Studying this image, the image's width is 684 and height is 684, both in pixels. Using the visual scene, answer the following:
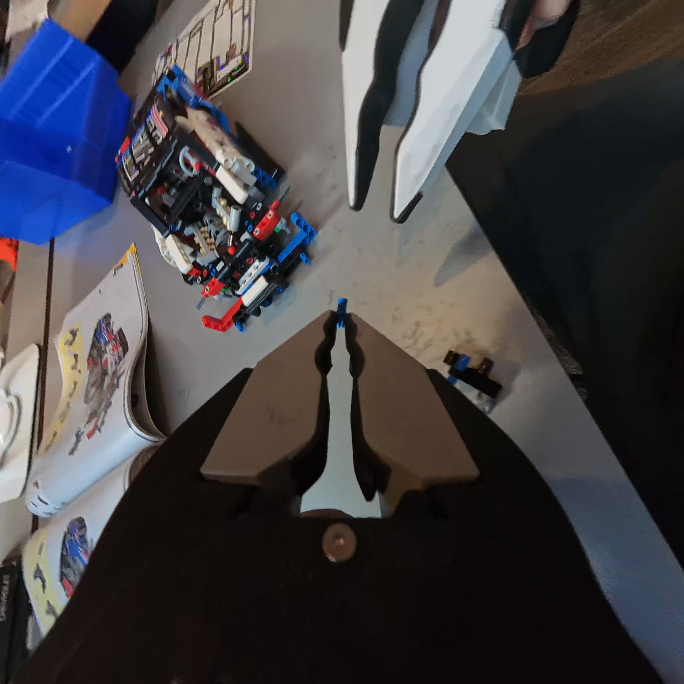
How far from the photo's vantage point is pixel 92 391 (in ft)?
1.050

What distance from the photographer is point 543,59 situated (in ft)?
0.493

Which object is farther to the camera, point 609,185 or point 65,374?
point 65,374

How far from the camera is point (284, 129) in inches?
10.45

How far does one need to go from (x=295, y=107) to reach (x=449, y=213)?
0.638ft

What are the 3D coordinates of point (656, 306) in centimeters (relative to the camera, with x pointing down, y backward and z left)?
(-2.4, -19.9, -21.8)

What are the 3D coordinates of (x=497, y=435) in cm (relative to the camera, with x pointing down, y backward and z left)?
(2.4, -7.3, -4.0)

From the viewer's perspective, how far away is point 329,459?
18.8cm

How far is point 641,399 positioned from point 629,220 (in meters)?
0.131

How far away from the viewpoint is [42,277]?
0.507 meters

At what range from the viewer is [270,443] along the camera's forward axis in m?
0.071

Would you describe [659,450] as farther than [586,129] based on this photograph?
No

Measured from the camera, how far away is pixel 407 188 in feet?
0.401

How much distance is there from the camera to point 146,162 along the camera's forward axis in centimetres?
23.1

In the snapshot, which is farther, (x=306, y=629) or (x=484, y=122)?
(x=484, y=122)

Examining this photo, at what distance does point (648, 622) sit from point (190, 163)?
14.93 inches

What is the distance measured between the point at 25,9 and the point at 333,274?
72.3cm
